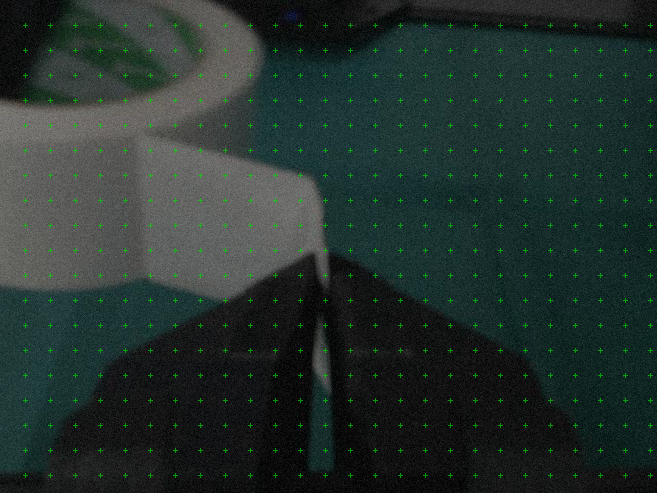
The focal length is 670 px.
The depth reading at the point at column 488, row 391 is 77mm.
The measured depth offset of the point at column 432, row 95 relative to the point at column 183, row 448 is 445mm.
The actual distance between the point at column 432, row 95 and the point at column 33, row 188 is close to 402mm.
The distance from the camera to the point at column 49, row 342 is 340mm.
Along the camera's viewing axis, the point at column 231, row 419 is 70mm out.
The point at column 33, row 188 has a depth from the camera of 153mm.
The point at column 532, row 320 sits 356mm from the camera.
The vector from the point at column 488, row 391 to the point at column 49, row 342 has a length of 309mm.
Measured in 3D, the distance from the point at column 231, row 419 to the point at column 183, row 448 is 6mm.
